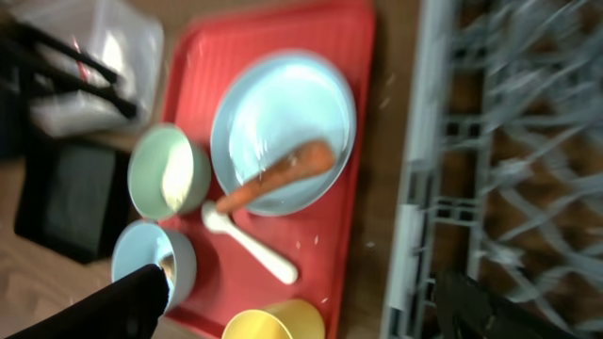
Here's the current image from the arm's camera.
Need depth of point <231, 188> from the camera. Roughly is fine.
About 14 in

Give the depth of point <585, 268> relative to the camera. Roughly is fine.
About 9 in

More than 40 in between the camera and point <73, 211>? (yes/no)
No

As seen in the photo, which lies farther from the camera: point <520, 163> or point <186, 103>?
Point <186, 103>

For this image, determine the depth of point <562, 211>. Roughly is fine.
About 9 in

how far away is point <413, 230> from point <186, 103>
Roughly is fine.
About 15 in

